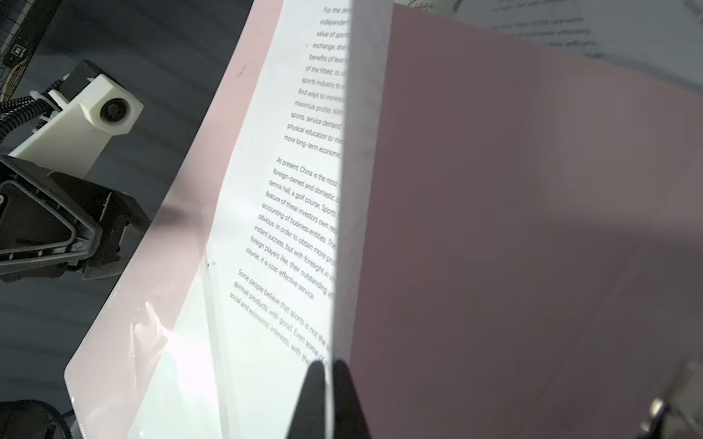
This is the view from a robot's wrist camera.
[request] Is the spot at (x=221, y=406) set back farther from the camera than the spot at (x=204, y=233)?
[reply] no
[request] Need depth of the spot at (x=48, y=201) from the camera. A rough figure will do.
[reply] about 20 cm
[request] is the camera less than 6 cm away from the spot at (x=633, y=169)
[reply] no
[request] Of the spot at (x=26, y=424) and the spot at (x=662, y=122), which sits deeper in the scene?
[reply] the spot at (x=26, y=424)
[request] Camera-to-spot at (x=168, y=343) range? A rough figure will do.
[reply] about 22 cm
